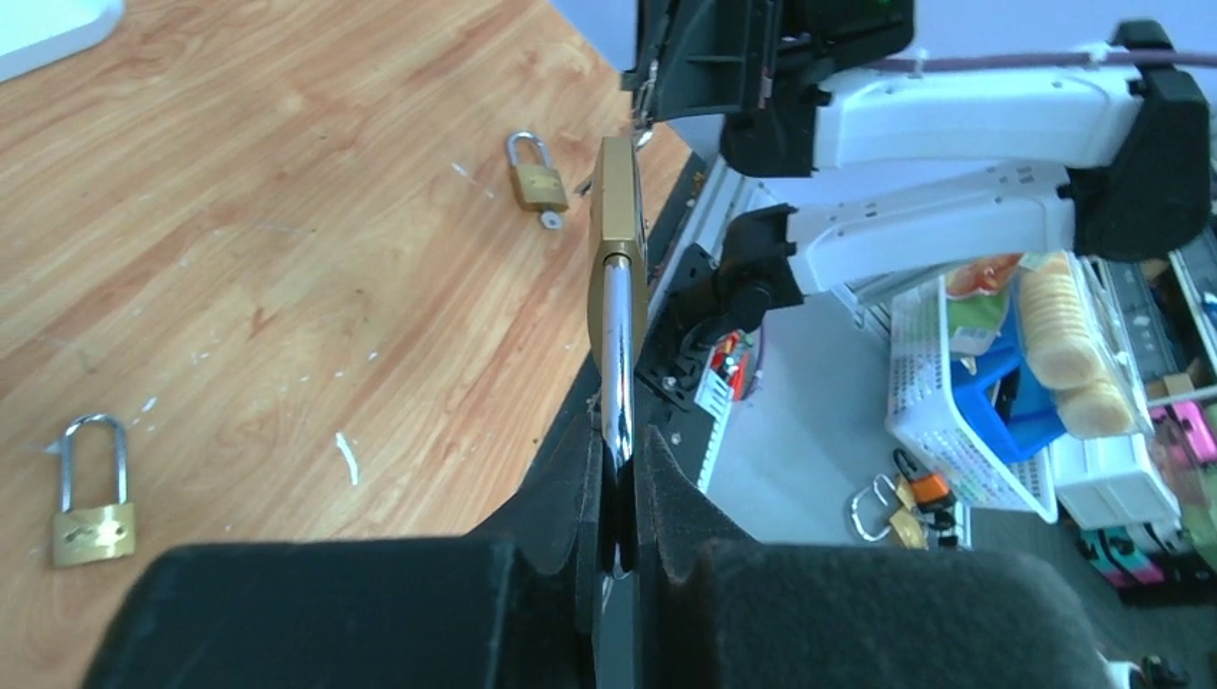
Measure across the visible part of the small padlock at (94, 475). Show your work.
True size: about 7.3 cm
Edges: (94, 415), (94, 560)
Size in pixels = 560 - 415 = 145 px
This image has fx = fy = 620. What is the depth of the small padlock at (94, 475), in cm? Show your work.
Distance = focal length * true size / size in pixels = 620 * 7.3 / 145 = 31.2 cm
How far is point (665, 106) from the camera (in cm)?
25.6
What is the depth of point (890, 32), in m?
0.350
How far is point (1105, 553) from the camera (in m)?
3.353
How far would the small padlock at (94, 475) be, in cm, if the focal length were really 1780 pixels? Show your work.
Distance = focal length * true size / size in pixels = 1780 * 7.3 / 145 = 89.6 cm
